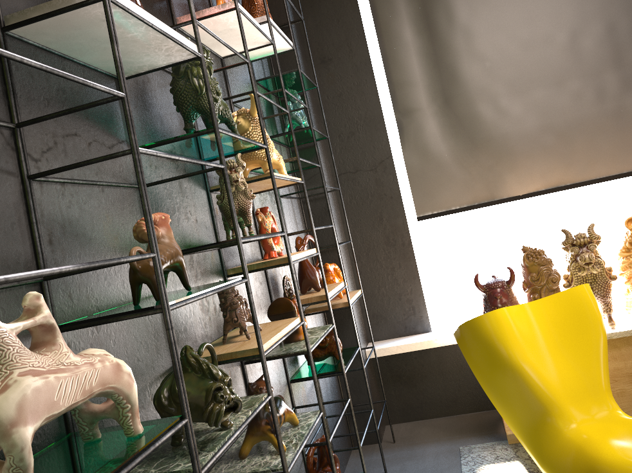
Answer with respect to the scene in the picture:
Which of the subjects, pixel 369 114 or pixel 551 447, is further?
pixel 369 114

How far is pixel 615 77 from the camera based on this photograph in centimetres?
353

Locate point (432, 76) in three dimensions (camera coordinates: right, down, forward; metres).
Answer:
(0.79, -1.08, 3.77)

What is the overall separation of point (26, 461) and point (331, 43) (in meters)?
3.53

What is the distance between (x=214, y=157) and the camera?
7.11 ft

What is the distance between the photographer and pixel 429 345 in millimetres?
3668

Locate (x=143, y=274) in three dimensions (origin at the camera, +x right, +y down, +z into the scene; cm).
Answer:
(-40, 9, 133)

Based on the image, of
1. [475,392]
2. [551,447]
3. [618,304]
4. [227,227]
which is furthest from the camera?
[475,392]

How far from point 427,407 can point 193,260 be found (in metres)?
2.47

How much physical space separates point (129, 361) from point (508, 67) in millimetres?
3116

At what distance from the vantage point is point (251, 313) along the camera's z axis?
5.42 ft

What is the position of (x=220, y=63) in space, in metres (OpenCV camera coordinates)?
(-0.45, -0.82, 2.66)

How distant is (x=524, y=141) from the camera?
3639mm

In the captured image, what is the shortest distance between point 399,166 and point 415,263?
75cm

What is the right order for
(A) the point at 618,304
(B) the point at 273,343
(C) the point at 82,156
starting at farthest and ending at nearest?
1. (A) the point at 618,304
2. (B) the point at 273,343
3. (C) the point at 82,156

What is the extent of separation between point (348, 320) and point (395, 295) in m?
0.42

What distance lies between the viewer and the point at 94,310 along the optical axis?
139 centimetres

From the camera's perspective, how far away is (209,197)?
7.19ft

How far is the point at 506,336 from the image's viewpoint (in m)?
2.36

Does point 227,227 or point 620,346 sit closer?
point 227,227

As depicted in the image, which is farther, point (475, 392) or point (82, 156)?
point (475, 392)

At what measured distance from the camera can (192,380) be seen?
131 centimetres

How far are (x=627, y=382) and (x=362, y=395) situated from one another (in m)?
1.50
